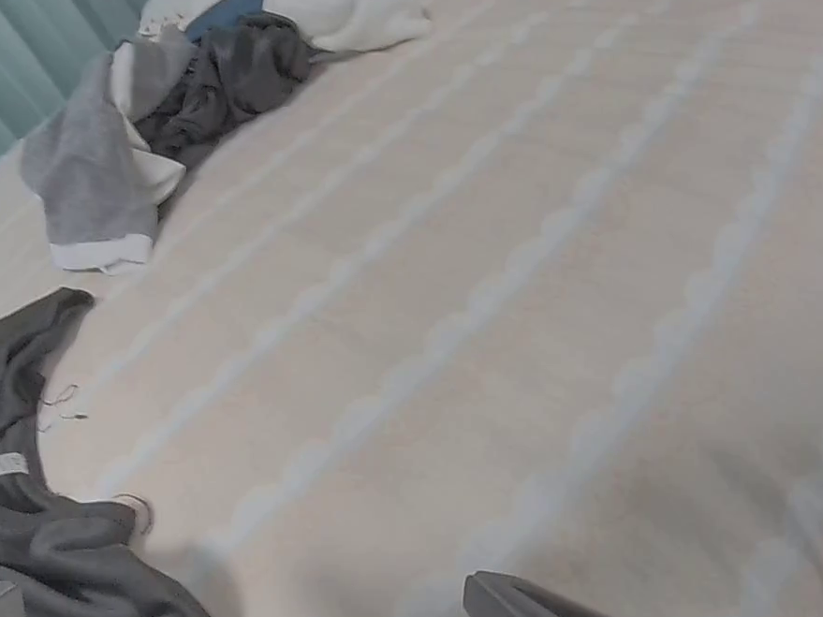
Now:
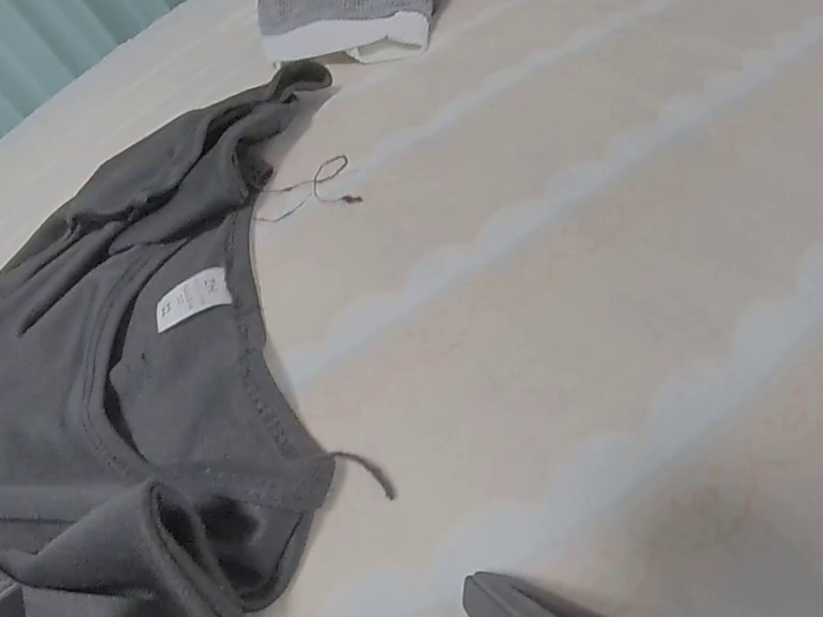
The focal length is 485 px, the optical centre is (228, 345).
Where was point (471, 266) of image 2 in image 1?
[126, 470]
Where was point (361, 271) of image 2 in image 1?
[78, 473]
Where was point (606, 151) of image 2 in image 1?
[211, 376]
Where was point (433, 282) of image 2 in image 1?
[108, 481]
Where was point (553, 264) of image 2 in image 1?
[162, 468]
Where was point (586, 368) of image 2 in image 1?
[163, 534]
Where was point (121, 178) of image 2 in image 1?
out of view
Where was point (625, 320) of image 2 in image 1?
[186, 505]
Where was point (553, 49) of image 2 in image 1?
[216, 268]
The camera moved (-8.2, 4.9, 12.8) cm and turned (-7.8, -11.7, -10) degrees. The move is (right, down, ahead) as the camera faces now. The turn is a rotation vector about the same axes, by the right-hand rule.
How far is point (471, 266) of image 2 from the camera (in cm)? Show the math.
In image 1: (126, 470)
Lens distortion: too large to triangulate
Depth by eye ≈ 13.6 cm
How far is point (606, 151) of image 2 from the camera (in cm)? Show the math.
In image 1: (211, 376)
Lens distortion: too large to triangulate
Depth by eye ≈ 13.1 cm
